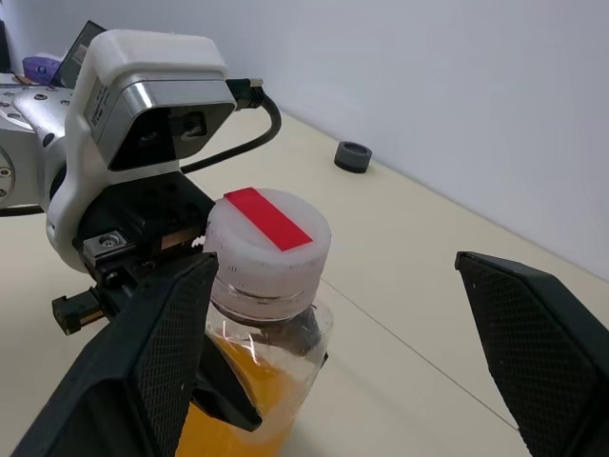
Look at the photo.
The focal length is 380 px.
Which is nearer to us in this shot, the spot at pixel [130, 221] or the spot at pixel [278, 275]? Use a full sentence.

Weighing the spot at pixel [130, 221] against the spot at pixel [278, 275] for camera distance, the nearer is the spot at pixel [278, 275].

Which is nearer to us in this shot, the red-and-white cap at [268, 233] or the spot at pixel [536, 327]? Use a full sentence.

Weighing the red-and-white cap at [268, 233] against the spot at pixel [536, 327] for camera distance, the nearer is the spot at pixel [536, 327].

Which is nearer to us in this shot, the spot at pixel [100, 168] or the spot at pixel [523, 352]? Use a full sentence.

Weighing the spot at pixel [100, 168] against the spot at pixel [523, 352] for camera distance, the nearer is the spot at pixel [523, 352].

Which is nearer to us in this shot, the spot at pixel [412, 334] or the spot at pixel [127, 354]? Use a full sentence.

Weighing the spot at pixel [412, 334] against the spot at pixel [127, 354] for camera distance, the nearer is the spot at pixel [127, 354].

